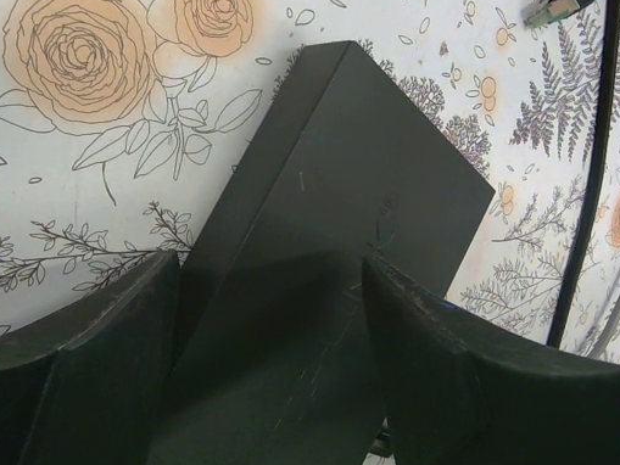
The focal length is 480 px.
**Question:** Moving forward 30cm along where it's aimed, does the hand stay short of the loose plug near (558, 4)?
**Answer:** nope

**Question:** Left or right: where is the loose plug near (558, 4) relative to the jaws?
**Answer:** right

